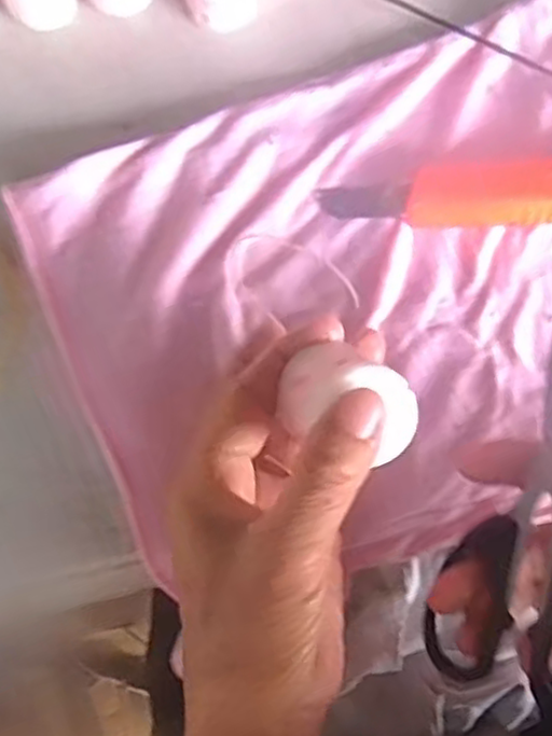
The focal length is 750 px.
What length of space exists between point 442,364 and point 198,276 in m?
0.11

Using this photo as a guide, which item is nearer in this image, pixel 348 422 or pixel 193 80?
pixel 348 422

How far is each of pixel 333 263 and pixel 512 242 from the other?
8.4 cm

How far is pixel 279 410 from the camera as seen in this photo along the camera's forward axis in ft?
0.87

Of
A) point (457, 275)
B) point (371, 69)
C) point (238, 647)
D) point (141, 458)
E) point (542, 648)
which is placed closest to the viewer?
point (238, 647)

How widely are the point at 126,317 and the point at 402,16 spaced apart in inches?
8.67

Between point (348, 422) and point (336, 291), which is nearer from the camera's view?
point (348, 422)

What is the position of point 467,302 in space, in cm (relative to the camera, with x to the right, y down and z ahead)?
(8.6, -2.8, 34.3)

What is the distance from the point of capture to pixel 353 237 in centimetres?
35.7

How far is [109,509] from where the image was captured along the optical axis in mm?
307

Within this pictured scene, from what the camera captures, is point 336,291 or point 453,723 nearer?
point 336,291

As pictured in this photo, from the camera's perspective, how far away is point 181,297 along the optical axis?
1.113 ft

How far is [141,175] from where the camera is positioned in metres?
0.37

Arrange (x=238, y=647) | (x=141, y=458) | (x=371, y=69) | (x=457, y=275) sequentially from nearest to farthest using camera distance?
(x=238, y=647)
(x=141, y=458)
(x=457, y=275)
(x=371, y=69)

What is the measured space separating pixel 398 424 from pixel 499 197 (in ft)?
0.54

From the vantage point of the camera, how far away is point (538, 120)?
14.91 inches

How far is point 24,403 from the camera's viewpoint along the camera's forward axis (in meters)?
0.33

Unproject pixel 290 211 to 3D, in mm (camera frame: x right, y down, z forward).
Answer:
(8, -69, 364)

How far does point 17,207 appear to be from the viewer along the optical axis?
0.35 metres

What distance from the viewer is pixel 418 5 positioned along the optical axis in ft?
1.39

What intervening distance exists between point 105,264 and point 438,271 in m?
0.15

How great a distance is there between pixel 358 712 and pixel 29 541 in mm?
204

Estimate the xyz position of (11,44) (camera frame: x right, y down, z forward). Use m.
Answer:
(-0.131, -0.157, 0.424)
